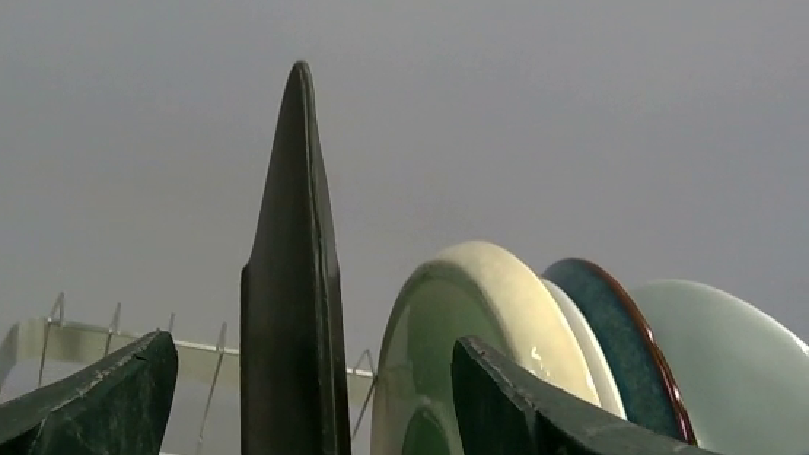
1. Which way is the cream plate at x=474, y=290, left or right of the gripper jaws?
Right.
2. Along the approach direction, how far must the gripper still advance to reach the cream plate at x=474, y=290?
4.5 centimeters.
